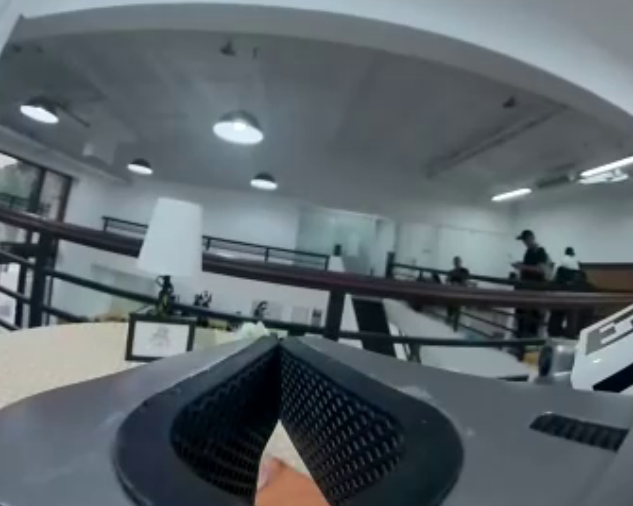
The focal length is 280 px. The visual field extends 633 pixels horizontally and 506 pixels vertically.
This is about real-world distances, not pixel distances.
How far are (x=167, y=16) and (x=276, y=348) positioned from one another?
5.350 ft

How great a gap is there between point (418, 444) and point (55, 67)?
5.045 metres

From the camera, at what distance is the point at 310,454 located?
0.293 feet

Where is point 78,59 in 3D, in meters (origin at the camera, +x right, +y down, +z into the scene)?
(-3.090, -2.440, 2.373)

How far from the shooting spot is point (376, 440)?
65mm

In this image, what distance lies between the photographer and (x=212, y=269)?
1005 millimetres

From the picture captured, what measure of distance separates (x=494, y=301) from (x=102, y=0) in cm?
236.5

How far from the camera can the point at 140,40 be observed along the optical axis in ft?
7.293

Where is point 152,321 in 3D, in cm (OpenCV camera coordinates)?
(-34.3, 16.0, 55.2)

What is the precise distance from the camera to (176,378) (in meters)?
0.074

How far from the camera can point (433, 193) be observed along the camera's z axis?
537.9 centimetres

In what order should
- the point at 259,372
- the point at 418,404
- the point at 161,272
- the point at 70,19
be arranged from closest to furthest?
the point at 418,404 → the point at 259,372 → the point at 161,272 → the point at 70,19

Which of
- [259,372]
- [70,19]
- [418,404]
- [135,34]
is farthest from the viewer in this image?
[135,34]

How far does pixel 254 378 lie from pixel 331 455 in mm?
34

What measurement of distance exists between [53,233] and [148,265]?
0.824 m

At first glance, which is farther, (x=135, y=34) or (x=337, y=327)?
(x=135, y=34)

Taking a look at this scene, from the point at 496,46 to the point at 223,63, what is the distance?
283.3cm

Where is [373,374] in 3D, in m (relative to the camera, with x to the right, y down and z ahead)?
(0.017, 0.035, 0.082)

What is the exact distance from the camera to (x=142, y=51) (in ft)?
7.880

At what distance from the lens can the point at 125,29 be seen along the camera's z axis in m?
1.029

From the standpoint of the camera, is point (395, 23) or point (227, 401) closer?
point (227, 401)

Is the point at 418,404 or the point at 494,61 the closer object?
the point at 418,404

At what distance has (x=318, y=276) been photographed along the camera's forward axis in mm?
1060
